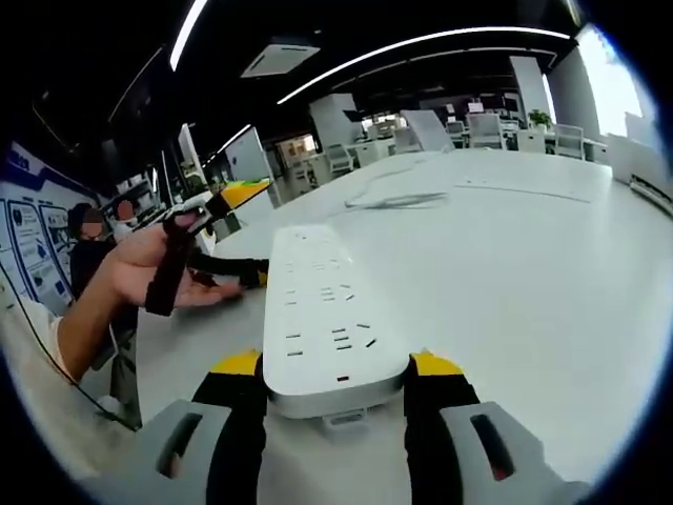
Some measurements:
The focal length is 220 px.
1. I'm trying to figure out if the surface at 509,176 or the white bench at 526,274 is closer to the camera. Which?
The white bench at 526,274.
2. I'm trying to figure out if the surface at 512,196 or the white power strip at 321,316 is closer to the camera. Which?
The white power strip at 321,316.
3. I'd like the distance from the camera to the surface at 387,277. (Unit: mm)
201 mm.
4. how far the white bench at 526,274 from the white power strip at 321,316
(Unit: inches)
6.9 in.
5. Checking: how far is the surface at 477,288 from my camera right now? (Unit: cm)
15.0 cm.
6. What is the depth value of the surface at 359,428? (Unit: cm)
9.0 cm.
